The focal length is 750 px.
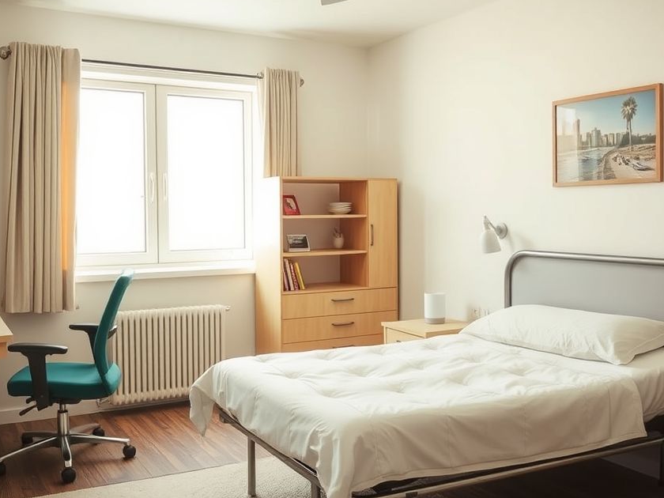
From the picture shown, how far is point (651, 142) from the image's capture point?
12.0ft

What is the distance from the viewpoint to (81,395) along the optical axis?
3758 millimetres

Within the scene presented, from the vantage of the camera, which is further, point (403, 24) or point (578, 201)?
point (403, 24)

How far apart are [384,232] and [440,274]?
1.90 feet

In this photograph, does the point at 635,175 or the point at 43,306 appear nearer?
the point at 635,175

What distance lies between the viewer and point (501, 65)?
455 centimetres

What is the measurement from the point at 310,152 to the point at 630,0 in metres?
2.56

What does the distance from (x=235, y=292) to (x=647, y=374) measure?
121 inches

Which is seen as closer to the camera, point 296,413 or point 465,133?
point 296,413

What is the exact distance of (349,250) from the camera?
553 centimetres

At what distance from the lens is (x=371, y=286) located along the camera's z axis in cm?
537

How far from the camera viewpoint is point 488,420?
2677mm

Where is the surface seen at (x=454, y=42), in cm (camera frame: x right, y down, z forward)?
(80, -135, 493)

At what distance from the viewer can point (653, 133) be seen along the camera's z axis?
3.65 meters

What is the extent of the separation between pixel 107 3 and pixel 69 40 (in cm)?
38

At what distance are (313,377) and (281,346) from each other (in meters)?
1.92

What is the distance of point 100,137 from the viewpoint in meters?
5.02

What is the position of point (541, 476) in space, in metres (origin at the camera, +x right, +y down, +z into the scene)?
(1.03, 1.12, 3.69)

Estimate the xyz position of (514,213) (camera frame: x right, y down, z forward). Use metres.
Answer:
(1.08, -0.21, 4.46)

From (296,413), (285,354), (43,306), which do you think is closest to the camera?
(296,413)

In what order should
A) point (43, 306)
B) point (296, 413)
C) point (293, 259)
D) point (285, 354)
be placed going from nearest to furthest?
1. point (296, 413)
2. point (285, 354)
3. point (43, 306)
4. point (293, 259)

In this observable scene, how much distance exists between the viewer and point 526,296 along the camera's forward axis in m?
4.33

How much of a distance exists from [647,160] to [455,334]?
1337mm
